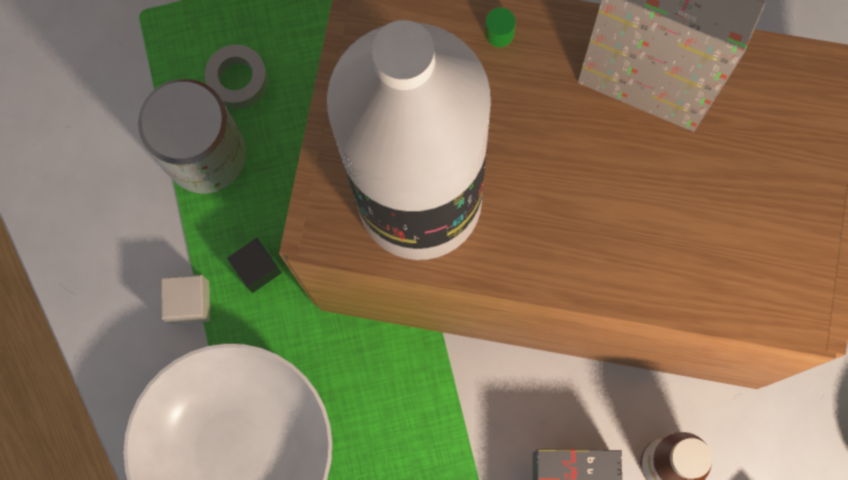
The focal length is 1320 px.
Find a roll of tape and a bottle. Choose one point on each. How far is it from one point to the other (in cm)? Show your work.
Roll of tape: pixel (232, 58), depth: about 120.1 cm
Bottle: pixel (412, 136), depth: about 67.8 cm
Gap in the image plane: about 20.2 cm
Depth gap = 120.1 - 67.8 = 52.3 cm
Distance = sqrt(gap in the image plane^2 + depth gap^2) = sqrt(20.2^2 + 52.3^2) = 56.1 cm
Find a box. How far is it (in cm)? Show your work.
Location: (668, 53)
Edge pixels: (599, 12), (733, 68)
Span in the image = sqrt((733 - 599)^2 + (68 - 12)^2) = 145 px
Physical span: about 8.9 cm
Depth = focal length * physical span / span in the image = 1320 * 8.9 / 145 = 81.0 cm
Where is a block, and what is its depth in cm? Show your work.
Location: (254, 265)
Edge pixels: (242, 248), (266, 283)
Span in the image = sqrt((266 - 242)^2 + (283 - 248)^2) = 42 px
Physical span: about 3.7 cm
Depth = focal length * physical span / span in the image = 1320 * 3.7 / 42 = 116.3 cm
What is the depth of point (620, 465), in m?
1.07
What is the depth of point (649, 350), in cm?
103.7
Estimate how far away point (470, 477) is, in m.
1.14
